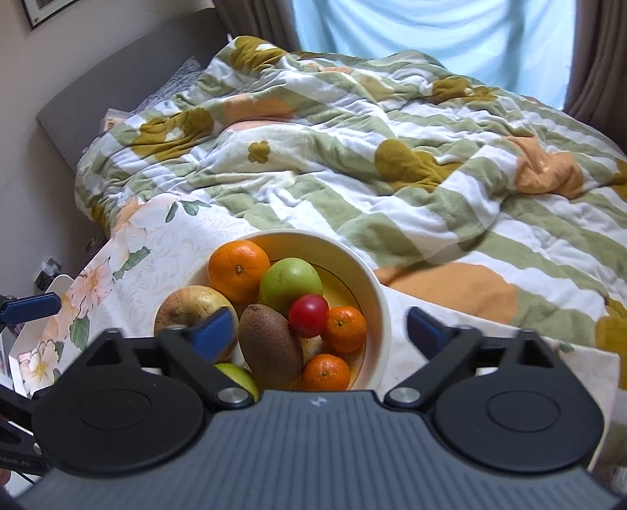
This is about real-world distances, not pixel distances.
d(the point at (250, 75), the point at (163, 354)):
103 centimeters
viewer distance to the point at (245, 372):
19 centimeters
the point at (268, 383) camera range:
19 centimeters
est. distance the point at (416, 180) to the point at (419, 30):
93 centimeters
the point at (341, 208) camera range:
57 centimeters
